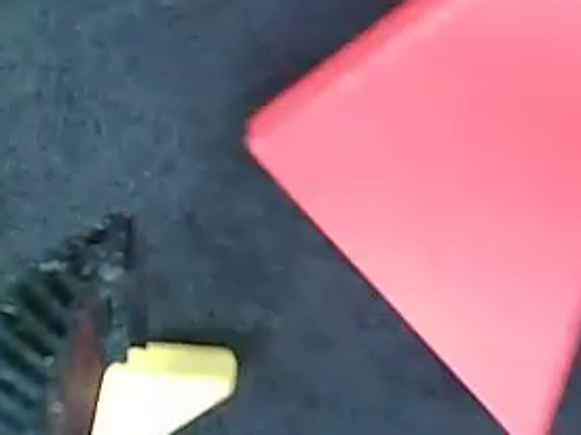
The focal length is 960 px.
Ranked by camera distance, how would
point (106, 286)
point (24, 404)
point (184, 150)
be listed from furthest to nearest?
point (184, 150)
point (106, 286)
point (24, 404)

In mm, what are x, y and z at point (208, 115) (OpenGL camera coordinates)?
(-12, 15, -137)

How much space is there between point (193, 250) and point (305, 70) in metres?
0.03

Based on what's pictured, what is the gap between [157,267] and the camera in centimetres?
15.0

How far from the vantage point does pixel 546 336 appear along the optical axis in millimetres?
148

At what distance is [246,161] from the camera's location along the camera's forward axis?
0.462 ft

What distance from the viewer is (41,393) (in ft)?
0.32

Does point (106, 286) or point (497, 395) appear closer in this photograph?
point (106, 286)

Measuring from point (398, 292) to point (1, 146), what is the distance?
0.06 metres

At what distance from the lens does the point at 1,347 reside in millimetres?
101

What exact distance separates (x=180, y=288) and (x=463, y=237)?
0.04 m

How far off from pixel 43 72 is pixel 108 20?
13mm

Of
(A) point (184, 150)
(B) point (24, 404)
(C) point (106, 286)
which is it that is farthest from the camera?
(A) point (184, 150)

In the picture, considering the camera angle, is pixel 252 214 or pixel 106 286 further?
pixel 252 214

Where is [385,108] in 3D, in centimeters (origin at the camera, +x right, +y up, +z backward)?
(1.3, 1.4, -12.8)

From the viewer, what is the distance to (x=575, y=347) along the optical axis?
16.1 cm

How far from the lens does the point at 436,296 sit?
143mm

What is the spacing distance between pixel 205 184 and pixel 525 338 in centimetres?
5.2

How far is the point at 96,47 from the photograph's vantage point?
130 millimetres

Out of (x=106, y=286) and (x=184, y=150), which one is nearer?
(x=106, y=286)

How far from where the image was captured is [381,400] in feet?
0.54

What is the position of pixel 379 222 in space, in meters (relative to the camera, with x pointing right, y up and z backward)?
(0.012, -0.001, -0.136)
